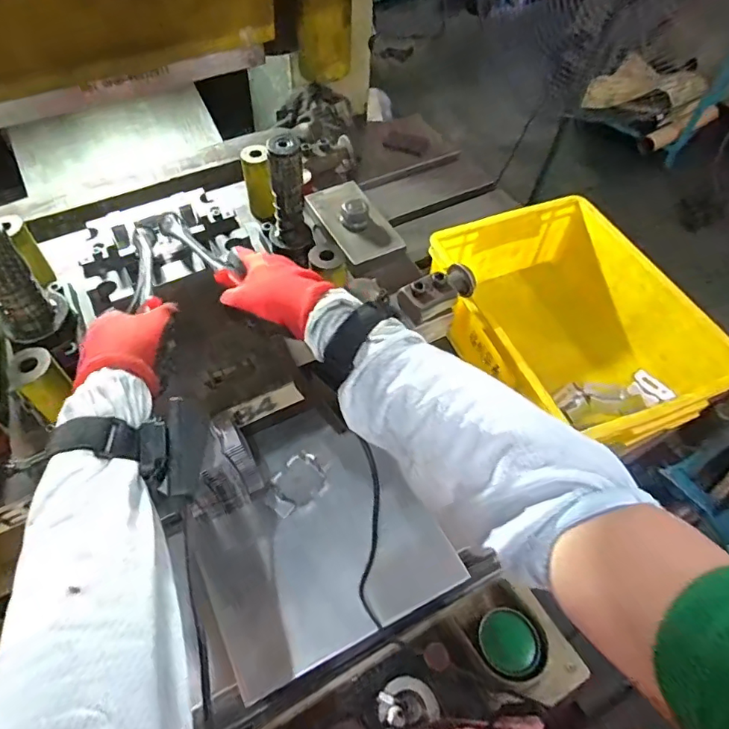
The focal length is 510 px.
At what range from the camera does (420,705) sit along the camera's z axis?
2.077 ft

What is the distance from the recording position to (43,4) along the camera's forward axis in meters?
0.263

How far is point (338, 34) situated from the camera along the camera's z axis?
338 mm

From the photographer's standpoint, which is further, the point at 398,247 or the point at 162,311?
the point at 398,247

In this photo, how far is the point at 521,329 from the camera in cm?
81.1

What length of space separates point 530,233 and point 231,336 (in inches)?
19.90

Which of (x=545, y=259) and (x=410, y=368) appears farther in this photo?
(x=545, y=259)

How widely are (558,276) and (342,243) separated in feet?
1.297

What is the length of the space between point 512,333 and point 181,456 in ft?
1.963

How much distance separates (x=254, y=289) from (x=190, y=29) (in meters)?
0.195

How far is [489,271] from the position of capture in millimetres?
826

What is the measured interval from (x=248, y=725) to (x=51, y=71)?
61.3 cm

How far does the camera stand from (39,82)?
29.3 centimetres

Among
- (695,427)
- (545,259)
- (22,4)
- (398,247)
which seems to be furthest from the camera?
(695,427)

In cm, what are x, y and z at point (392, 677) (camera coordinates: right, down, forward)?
(3.2, 37.5, 65.4)

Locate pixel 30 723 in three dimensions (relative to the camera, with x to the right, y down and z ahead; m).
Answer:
(-0.143, 0.152, 0.224)

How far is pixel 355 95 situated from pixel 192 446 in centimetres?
90.9

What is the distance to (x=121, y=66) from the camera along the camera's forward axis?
31.1 cm

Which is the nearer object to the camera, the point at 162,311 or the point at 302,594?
the point at 162,311

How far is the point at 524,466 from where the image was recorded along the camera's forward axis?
326 mm

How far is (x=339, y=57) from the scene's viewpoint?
1.153 feet

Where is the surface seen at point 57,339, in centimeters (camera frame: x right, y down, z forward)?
(-34.2, -2.9, 54.7)

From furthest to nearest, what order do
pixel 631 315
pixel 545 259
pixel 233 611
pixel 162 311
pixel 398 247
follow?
pixel 545 259, pixel 631 315, pixel 398 247, pixel 233 611, pixel 162 311
